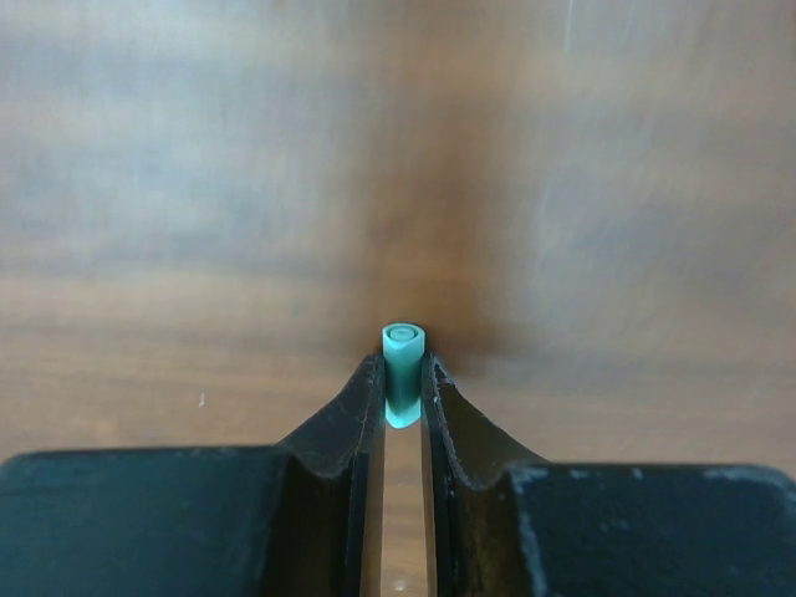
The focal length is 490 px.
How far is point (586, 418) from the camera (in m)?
0.16
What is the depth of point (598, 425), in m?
0.16
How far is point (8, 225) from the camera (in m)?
0.14
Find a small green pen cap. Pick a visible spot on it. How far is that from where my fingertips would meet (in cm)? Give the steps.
Where the fingertips would meet: at (403, 365), depth ~ 14.9 cm
Small green pen cap: at (402, 355), depth ~ 13.7 cm
Forward = object depth - fingertip depth = 13.7 - 14.9 = -1.2 cm
Right of the fingertips ~ 0.0 cm
Down from the fingertips ~ -0.4 cm
Distance = sqrt(forward**2 + right**2 + down**2) = sqrt((-1.2)**2 + 0.0**2 + (-0.4)**2) = 1.3 cm
